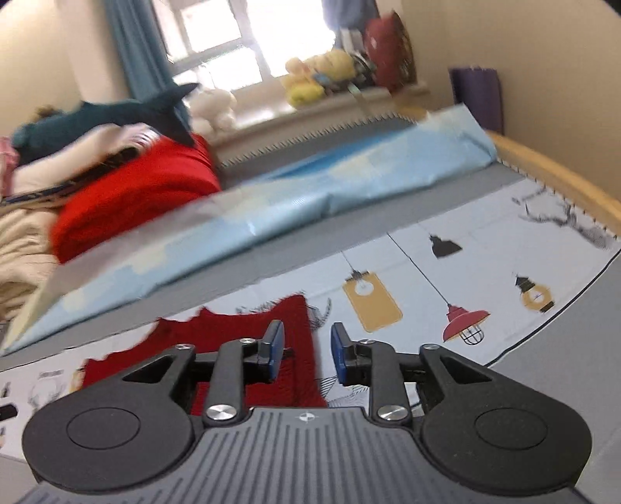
Q: Please tell me whether the printed sheet near column 465, row 279 or the spot at column 426, row 155 is farther from the camera.
A: the spot at column 426, row 155
Q: I'm wondering how far the printed sheet near column 465, row 279 is from the spot at column 426, row 155.
A: 16 inches
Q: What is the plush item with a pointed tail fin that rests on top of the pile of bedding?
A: It appears to be a stuffed toy shaped like a shark or a whale.
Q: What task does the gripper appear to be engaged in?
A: It appears to be handling or folding a piece of fabric on a bed.
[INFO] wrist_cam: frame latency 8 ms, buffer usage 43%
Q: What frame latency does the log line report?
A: The log line reports a frame latency of 8 ms.
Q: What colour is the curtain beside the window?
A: The curtain is blue.
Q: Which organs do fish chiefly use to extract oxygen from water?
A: Their gills.
Q: Estimate how far from the lens the spot at column 491, row 195 is.
A: 22 inches
